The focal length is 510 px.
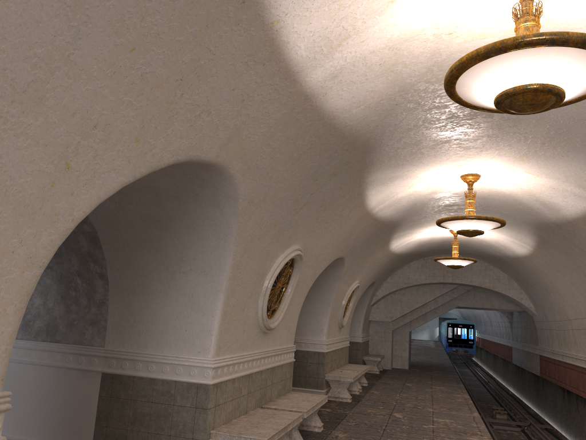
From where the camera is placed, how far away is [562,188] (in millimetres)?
7266

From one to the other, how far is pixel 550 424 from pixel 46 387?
14549mm

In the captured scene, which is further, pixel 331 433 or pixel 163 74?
pixel 331 433

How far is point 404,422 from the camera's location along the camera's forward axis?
8887 mm

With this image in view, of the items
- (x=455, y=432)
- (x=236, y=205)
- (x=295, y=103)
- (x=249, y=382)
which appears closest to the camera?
(x=295, y=103)

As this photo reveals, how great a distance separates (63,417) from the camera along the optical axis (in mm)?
5535

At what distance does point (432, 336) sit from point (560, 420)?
3941 cm

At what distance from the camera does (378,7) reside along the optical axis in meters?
3.46

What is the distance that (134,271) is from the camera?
5.51 m

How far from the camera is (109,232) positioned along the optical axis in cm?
539

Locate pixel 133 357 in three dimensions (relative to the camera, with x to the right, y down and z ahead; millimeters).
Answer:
(-1708, 1475, 5437)

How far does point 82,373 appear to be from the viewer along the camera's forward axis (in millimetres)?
5578

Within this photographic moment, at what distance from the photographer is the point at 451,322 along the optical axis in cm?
3781

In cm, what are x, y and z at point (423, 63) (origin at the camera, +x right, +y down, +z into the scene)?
(112, -134, 436)

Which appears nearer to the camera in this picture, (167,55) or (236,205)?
(167,55)

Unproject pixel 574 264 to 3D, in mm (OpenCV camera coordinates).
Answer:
(5552, 874, 9997)

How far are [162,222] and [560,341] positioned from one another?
12552 mm

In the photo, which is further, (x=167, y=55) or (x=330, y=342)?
(x=330, y=342)

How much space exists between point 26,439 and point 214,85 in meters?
4.69

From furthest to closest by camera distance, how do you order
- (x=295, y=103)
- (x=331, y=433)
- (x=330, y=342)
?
(x=330, y=342) > (x=331, y=433) > (x=295, y=103)

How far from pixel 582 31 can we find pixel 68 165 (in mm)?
3746

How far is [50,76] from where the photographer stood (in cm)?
234

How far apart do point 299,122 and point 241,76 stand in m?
1.12
